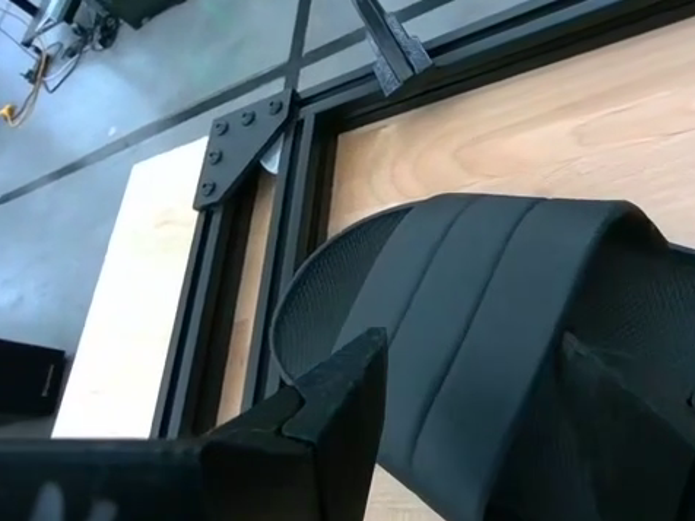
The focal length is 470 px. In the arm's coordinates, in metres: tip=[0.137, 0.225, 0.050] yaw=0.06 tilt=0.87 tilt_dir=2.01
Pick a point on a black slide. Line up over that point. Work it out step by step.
Black slide: pixel (507, 283)
Going straight down, the gripper lands at: (468, 356)
Offset right in the image ≈ 0.012 m
Offset up in the image ≈ 0.017 m
Image right, in the arm's axes = (cos(yaw), sin(yaw)) = (cos(0.06), sin(0.06)) = (0.998, 0.060)
Image up, in the arm's axes = (-sin(yaw), cos(yaw)) = (-0.060, 0.998)
Move = offset right × image right + offset up × image up = 0.012 × (0.998, 0.060) + 0.017 × (-0.060, 0.998) = (0.011, 0.018) m
New position = tip + move = (0.137, 0.225) + (0.011, 0.018) = (0.148, 0.243) m
Length of the move = √(0.011² + 0.018²) = 0.021 m
Lined up to begin with (within 0.02 m)? 0.021 ≥ 0.02, so no
